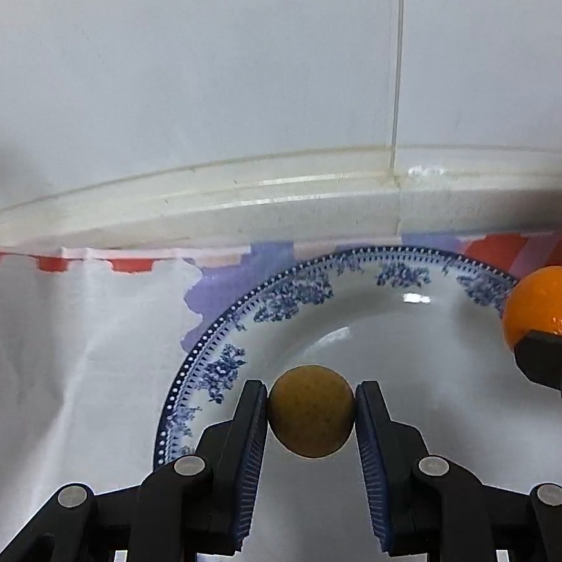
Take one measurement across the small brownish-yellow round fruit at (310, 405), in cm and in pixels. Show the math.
Real span ≈ 2.9 cm
Edge pixels: (310, 364), (310, 458)
Apparent span = 458 - 364 = 94 px
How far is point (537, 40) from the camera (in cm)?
14.5
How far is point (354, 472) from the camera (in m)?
0.154
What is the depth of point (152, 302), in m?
0.210
